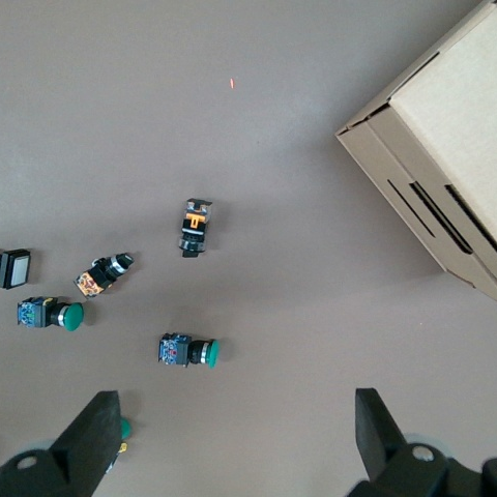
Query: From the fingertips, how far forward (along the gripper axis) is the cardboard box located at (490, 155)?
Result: 0.124 meters
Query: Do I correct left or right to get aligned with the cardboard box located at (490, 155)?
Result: right
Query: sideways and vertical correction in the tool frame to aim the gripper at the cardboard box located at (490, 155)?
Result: 0.168 meters right / 0.111 meters up
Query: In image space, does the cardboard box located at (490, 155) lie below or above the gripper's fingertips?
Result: above
